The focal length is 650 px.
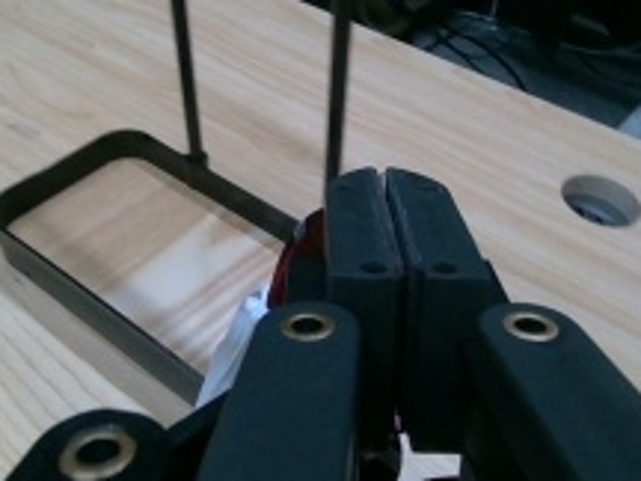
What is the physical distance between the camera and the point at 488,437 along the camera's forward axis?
0.07 meters

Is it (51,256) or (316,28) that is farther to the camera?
(316,28)

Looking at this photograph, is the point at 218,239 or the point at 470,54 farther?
the point at 470,54

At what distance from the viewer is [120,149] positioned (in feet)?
1.24

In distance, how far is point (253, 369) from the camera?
6.6cm

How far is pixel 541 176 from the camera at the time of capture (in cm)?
41.3

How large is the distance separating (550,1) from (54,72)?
1.41 metres

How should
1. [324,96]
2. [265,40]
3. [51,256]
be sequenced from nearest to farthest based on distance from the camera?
[51,256], [324,96], [265,40]

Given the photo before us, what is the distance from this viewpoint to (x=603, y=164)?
428 millimetres

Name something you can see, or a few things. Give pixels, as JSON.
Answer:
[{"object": "tag", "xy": [247, 334]}]

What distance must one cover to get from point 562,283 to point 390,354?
0.29m

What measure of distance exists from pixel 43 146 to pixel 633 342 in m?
0.36

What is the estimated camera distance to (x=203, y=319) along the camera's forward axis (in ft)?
1.00

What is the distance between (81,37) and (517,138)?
1.116 feet

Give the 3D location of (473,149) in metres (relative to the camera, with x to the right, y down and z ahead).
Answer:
(0.103, -0.061, 0.429)

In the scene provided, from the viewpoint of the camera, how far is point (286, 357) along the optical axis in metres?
0.07

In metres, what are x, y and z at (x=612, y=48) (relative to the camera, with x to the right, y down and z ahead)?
(0.854, -0.559, 1.836)

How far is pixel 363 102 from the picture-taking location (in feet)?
1.51
